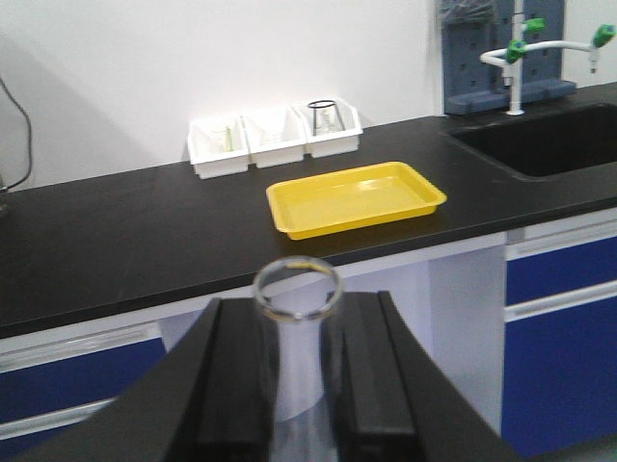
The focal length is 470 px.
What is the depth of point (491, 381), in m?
1.09
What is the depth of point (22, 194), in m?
1.38
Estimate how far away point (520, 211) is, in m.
0.88
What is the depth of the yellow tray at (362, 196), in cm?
94.9
